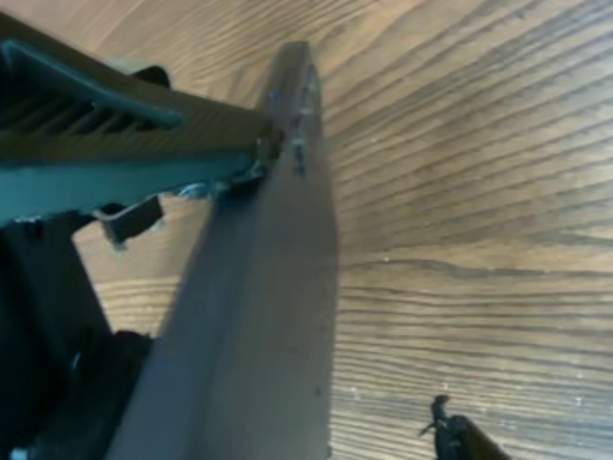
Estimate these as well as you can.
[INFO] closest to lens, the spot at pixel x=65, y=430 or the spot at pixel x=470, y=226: the spot at pixel x=65, y=430
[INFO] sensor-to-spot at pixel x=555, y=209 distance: 8.3 in
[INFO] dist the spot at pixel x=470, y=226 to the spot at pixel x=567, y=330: 2.3 in
